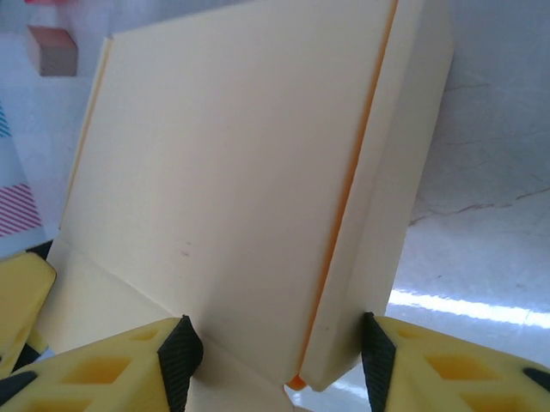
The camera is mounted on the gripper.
Is the small tan cube inside 0.44 metres of the manipulator's finger tips? Answer yes or no.
Yes.
